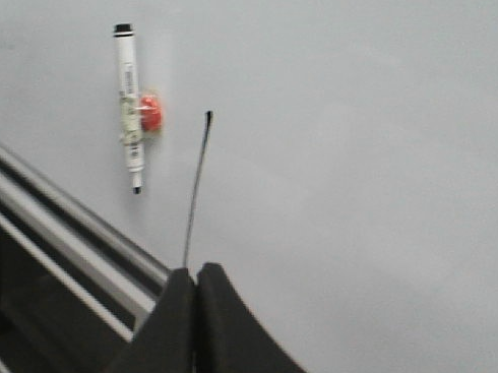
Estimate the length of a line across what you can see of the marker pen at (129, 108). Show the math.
True span ≈ 14.1 cm
Edges: (123, 23), (136, 194)
Apparent span = √((136 - 123)² + (194 - 23)²) = 171 px
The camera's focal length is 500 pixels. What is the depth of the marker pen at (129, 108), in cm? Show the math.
Distance from the camera = focal length · true span / apparent span = 500 · 14.1 / 171 = 41.2 cm
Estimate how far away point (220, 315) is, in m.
0.088
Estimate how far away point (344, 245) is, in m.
0.324
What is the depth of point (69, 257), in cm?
53.9
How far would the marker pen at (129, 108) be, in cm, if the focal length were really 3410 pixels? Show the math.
Distance from the camera = focal length · true span / apparent span = 3410 · 14.1 / 171 = 281.2 cm
